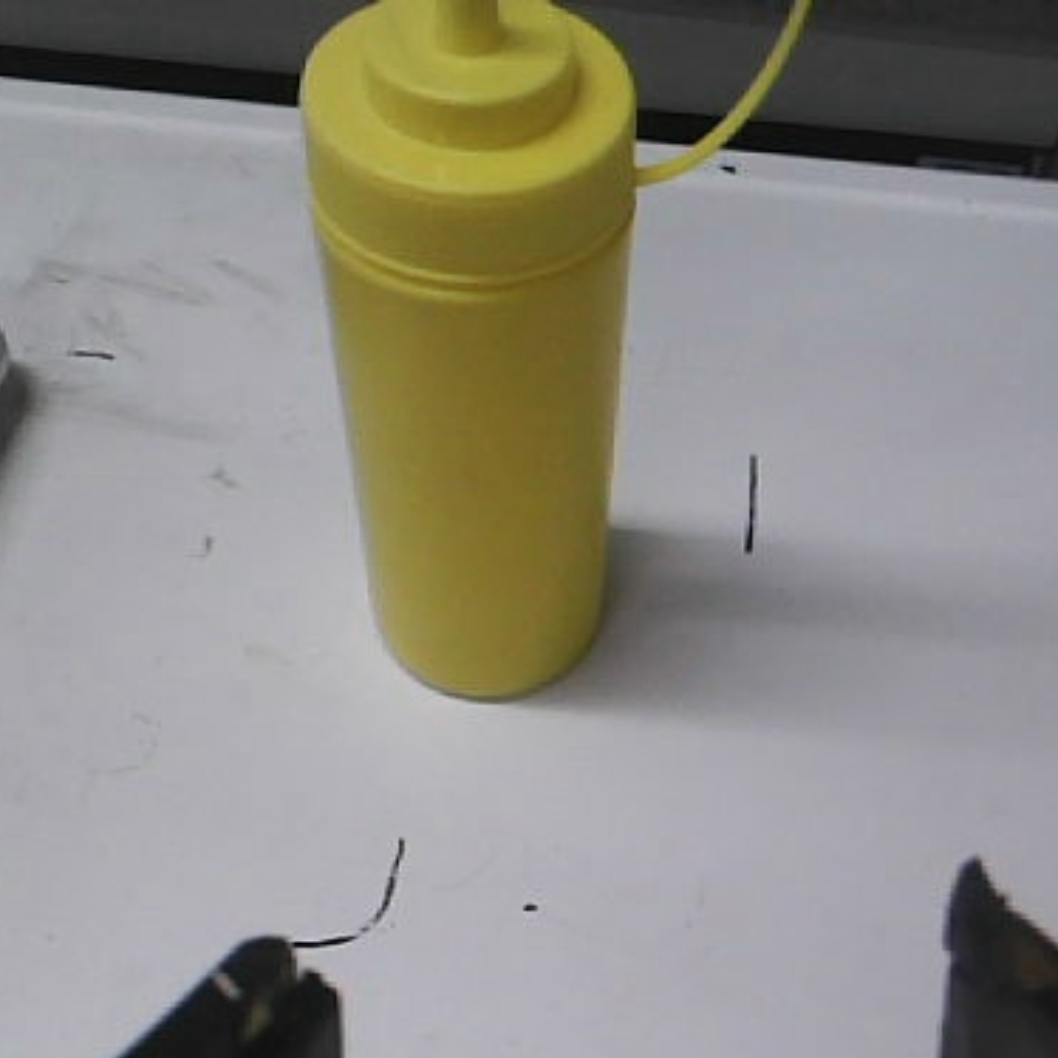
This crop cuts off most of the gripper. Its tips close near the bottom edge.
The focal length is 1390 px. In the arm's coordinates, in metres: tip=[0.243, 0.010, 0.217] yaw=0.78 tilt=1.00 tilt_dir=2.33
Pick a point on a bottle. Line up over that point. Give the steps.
Bottle: at (473, 171)
Where the gripper would land: below the image
Gap right in the image ~ -0.025 m
Gap up in the image ~ 0.164 m
Image right, in the arm's axes = (cos(yaw), sin(yaw)) = (cos(0.78), sin(0.78)) = (0.711, 0.703)
Image up, in the arm's axes = (-sin(yaw), cos(yaw)) = (-0.703, 0.711)
Move = gap right * image right + gap up * image up = -0.025 * (0.711, 0.703) + 0.164 * (-0.703, 0.711) = (-0.133, 0.099) m
Target = tip + move = (0.243, 0.010) + (-0.133, 0.099) = (0.110, 0.109) m
Distance to move = sqrt((-0.133)**2 + 0.099**2) = 0.166 m
Lined up before moving (within 0.02 m)? 0.166 >= 0.02, so no
